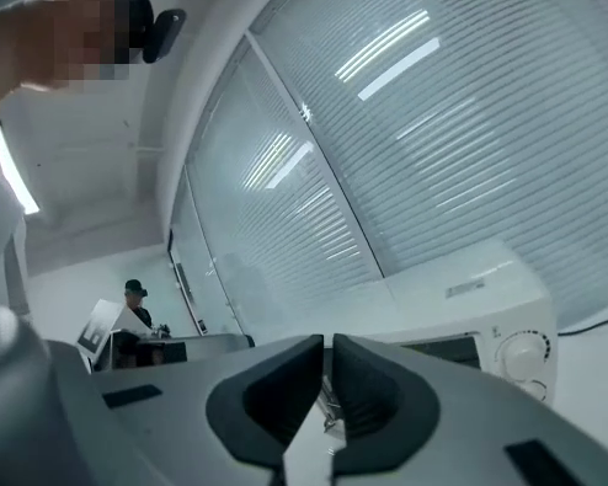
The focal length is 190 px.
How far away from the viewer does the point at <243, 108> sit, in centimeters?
about 72.0 cm
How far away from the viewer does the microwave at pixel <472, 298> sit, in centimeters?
about 13.9 cm
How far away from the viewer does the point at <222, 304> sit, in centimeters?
about 129.3 cm
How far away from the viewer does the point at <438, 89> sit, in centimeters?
about 26.2 cm
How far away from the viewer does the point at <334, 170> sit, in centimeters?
about 48.9 cm
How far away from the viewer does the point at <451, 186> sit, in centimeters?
about 30.5 cm
